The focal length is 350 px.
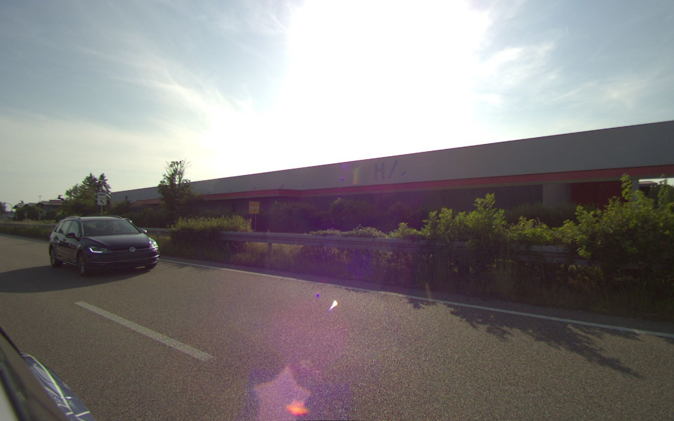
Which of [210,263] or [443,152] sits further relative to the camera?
[443,152]

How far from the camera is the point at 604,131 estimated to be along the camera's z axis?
30290 mm

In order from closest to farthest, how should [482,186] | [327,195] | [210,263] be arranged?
1. [210,263]
2. [482,186]
3. [327,195]

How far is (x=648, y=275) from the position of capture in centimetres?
544

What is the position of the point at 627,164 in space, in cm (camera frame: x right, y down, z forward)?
(2469, -366, 2929)

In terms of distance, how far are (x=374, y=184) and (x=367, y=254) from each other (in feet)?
122

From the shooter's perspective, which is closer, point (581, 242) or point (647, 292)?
point (647, 292)

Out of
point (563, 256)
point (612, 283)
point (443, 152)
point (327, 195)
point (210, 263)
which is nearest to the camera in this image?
point (612, 283)

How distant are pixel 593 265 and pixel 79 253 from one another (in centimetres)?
1191

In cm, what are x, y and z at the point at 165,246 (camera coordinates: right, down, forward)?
(-661, 144, 1395)

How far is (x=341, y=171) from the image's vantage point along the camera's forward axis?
48731 millimetres

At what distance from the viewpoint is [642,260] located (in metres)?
5.27

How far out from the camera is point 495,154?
35.9 metres

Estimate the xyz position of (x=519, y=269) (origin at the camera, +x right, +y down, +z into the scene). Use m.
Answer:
(3.32, 1.04, 6.21)

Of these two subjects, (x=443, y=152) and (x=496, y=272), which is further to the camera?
(x=443, y=152)

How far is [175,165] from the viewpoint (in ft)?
198

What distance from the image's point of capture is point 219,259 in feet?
35.6

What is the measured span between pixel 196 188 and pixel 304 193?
102 ft

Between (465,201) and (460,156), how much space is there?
15.8 ft

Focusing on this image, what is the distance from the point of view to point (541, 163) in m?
33.3

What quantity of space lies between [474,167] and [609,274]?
33.7 m

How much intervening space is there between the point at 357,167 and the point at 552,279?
4126 cm

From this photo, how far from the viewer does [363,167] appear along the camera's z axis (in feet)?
152
